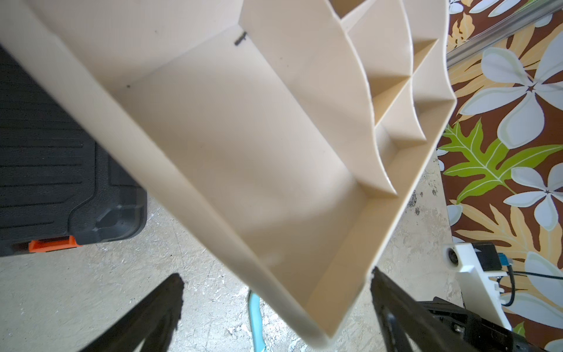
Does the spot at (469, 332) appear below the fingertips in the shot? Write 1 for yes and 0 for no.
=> 1.
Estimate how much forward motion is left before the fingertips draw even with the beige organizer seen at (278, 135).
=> 5.4 centimetres.
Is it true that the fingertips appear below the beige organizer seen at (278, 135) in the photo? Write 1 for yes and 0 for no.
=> 1.
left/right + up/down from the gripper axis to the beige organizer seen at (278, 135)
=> Left 0.1 centimetres and up 5.3 centimetres.
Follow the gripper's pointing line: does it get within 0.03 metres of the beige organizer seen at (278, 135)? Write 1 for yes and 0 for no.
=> 0
